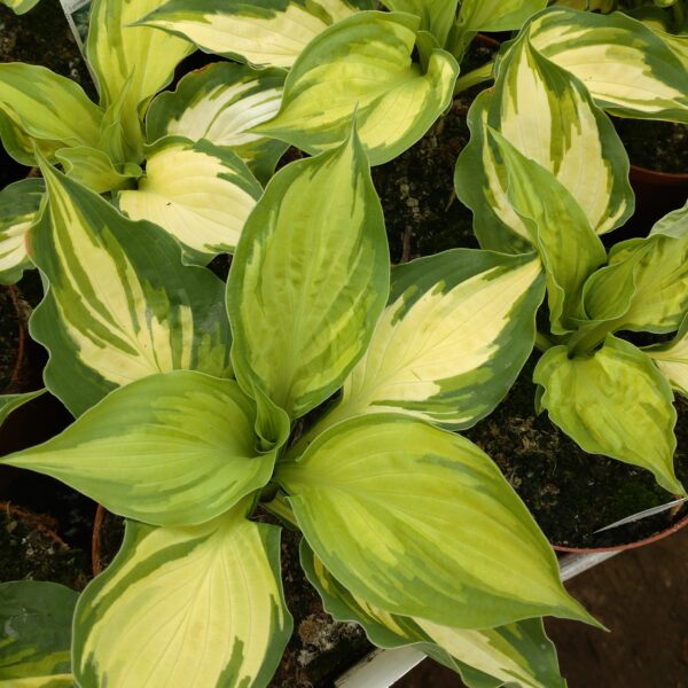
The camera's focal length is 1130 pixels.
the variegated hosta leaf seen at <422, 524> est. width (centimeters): 7
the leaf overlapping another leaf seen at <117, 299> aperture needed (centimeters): 8
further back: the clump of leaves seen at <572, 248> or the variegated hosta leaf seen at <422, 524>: clump of leaves
